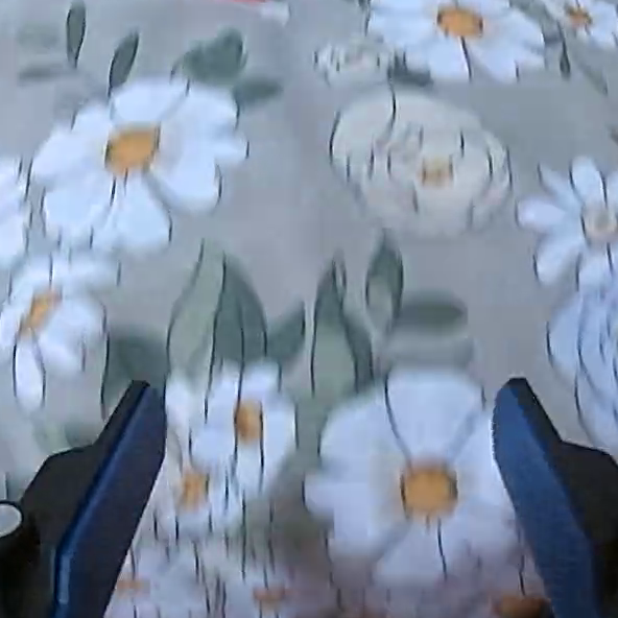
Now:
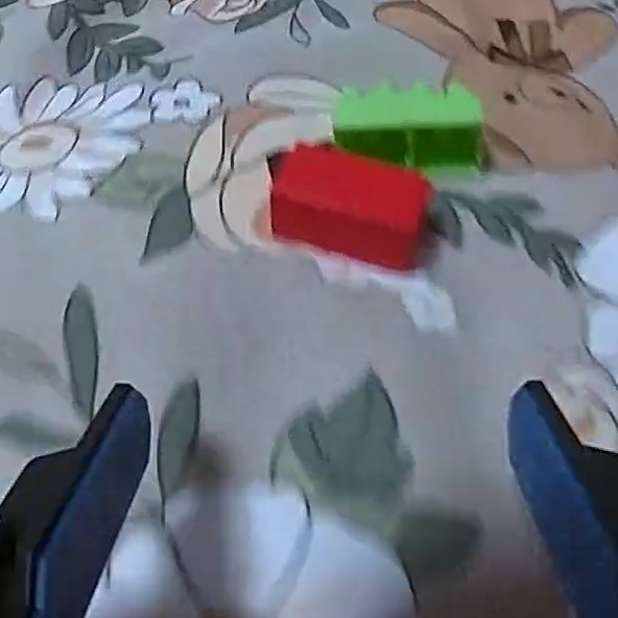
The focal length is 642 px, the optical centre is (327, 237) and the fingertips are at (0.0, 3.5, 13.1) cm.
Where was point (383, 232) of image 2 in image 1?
out of view
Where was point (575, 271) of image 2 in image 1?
out of view
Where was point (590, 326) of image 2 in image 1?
[371, 20]
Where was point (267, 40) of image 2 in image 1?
out of view
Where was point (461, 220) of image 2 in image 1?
out of view
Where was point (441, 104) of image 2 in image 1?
out of view
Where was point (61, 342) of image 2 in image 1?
[64, 28]
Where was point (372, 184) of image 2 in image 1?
out of view
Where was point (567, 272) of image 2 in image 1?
out of view
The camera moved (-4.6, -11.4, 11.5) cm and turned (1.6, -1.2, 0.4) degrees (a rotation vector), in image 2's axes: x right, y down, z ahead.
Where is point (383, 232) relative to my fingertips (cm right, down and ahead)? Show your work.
Match in image 1: out of view, so can't triangulate
Depth by eye ≈ 16.7 cm
Right of the camera = (x − centre x) × depth / focal length = (383 − 327) × 16.7 / 642 = 1.5 cm
Down from the camera = (y − centre y) × depth / focal length = (232 − 237) × 16.7 / 642 = -0.1 cm
From the fingertips = (right, down, depth) − fingertips = (1.5, -0.1, 16.7) − (0.0, 3.5, 13.1) = (1.5, -3.6, 3.6) cm
Would closing now pinch that exact spot? no
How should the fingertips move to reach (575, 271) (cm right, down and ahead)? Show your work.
Match in image 1: out of view, so can't triangulate
Depth by eye ≈ 17.2 cm
Right of the camera ≈ 7.0 cm
Down from the camera ≈ 1.0 cm
From the fingertips = (right, down, depth) − fingertips = (7.0, 1.0, 17.2) − (0.0, 3.5, 13.1) = (7.0, -2.5, 4.1) cm
Would closing now pinch that exact spot? no
